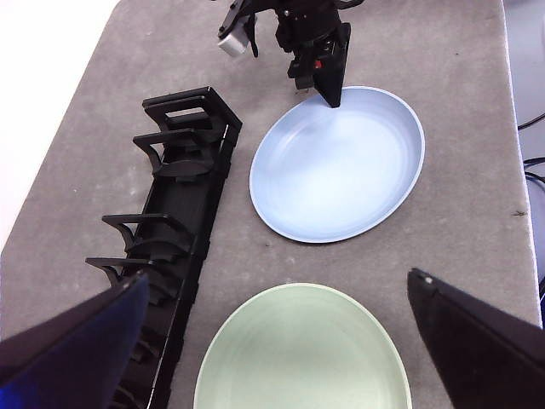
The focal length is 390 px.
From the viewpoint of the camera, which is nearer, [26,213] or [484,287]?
[484,287]

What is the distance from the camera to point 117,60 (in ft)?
2.612

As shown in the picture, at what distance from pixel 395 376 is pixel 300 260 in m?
0.147

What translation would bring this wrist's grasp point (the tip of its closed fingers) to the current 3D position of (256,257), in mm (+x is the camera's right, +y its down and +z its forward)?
(-25, 33, 309)

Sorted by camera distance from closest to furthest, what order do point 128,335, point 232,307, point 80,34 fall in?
point 128,335, point 232,307, point 80,34

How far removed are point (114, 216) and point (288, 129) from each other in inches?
9.37

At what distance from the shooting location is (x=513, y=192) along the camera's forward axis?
351 millimetres

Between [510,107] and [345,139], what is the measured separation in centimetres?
16.9

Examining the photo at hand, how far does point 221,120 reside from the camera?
1.715ft

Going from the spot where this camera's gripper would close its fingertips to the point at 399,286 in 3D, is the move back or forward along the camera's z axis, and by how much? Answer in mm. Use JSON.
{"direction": "forward", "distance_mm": 225}

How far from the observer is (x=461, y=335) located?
100mm

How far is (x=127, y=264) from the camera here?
426mm

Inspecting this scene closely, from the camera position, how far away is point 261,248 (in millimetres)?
445

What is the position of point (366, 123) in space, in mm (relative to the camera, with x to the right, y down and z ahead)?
(102, -95, 453)

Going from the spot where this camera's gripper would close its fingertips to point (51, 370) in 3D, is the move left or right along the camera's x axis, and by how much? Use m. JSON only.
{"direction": "left", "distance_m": 0.048}

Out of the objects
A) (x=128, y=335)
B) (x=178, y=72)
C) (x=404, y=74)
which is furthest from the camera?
(x=178, y=72)

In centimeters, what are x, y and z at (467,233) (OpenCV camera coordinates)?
(17.1, 2.5, 35.2)

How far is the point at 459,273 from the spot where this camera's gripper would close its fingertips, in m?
0.263

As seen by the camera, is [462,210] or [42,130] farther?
[42,130]

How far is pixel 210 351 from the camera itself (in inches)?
15.12

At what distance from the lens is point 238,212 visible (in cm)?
48.2

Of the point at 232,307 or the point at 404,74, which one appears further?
the point at 404,74

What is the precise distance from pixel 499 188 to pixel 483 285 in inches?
3.64

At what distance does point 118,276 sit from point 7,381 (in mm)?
440

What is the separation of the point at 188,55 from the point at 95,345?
673 mm

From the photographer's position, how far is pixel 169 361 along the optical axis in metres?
0.419

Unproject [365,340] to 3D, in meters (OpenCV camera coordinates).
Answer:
(0.076, 0.118, 0.339)
